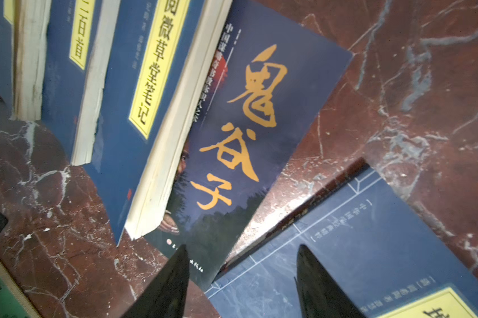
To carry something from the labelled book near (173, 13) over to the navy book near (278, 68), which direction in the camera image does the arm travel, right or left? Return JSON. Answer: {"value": "right"}
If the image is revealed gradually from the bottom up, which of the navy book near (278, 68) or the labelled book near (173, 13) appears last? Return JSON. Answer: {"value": "the labelled book"}
